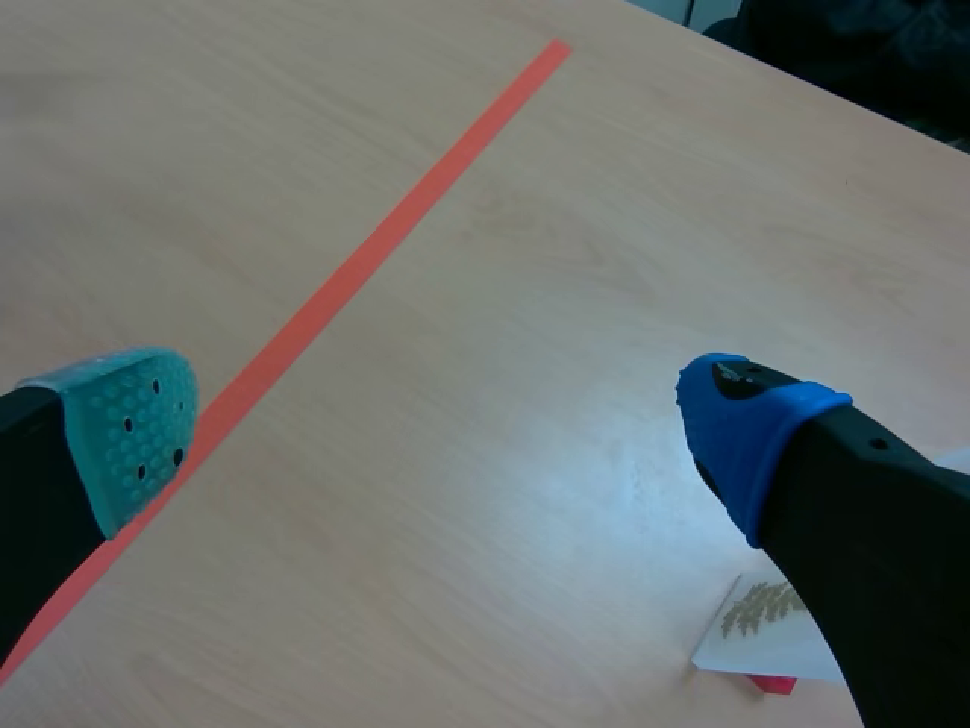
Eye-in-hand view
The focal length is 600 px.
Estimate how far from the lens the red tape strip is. Around 33.6 centimetres.
